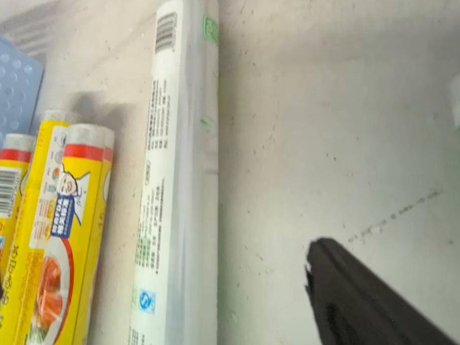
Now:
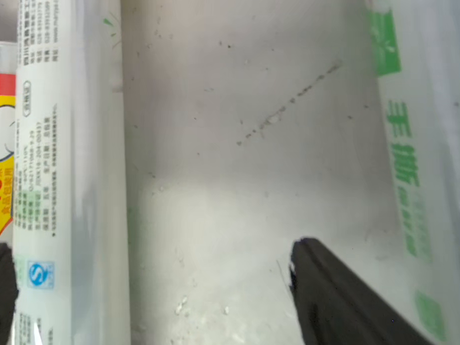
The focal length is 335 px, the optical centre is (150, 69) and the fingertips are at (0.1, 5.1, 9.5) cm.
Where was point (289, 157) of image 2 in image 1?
[389, 267]
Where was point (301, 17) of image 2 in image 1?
[402, 144]
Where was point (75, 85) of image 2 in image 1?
[179, 167]
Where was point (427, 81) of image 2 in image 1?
out of view
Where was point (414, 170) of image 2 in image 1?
out of view
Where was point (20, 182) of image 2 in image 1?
[140, 231]
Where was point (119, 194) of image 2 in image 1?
[211, 255]
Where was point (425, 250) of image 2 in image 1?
out of view
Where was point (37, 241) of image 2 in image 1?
[146, 275]
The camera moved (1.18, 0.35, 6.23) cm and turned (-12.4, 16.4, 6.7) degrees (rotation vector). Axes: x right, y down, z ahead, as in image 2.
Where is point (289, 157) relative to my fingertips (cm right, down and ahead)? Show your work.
In image 1: (389, 267)
Lens distortion: small
With the camera's turn undone = (389, 267) rotated by (12.4, -16.4, -6.7) degrees = (266, 142)
Shift in x = 266 − 289 = -23 px
Pixels from centre = 266 − 150 = 116 px
Depth = (focal length × move right − pixels from centre × move ahead) / shift = (335 × 1.18 − 116 × 6.23) / (-23) = (395.3 − 722.68) / (-23) = -327.38 / (-23) = 14.2 cm
Right of the camera ≈ 5.9 cm
Down from the camera ≈ 3.5 cm
Offset = (right, down, depth) − fingertips = (5.9, 3.5, 14.2) − (0.1, 5.1, 9.5) = (5.8, -1.6, 4.7) cm
Between the fingers? no
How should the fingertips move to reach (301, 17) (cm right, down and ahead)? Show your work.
In image 1: (402, 144)
Lens distortion: small, but non-square pixels can throw off triangulation
Estimated depth ≈ 14.7 cm
Right of the camera ≈ 6.6 cm
Down from the camera ≈ -2.1 cm
Offset = (right, down, depth) − fingertips = (6.6, -2.1, 14.7) − (0.1, 5.1, 9.5) = (6.5, -7.2, 5.2) cm
Between the fingers? no
